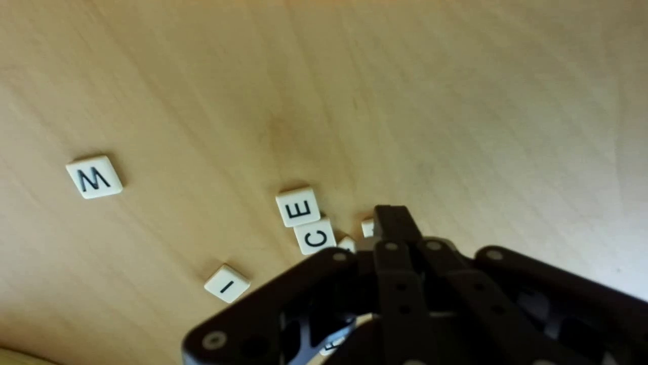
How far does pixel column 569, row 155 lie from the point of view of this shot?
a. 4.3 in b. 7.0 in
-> b
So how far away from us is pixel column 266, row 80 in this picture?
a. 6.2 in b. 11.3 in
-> a
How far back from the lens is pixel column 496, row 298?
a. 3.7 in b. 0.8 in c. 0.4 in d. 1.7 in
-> a
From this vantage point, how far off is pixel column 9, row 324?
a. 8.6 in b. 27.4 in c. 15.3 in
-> a
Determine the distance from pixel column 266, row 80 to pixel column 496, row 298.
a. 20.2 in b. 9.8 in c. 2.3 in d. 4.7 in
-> d
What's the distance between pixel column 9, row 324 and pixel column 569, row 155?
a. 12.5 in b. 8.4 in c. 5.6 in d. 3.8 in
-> a
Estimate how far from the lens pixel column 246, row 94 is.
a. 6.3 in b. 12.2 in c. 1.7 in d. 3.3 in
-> a
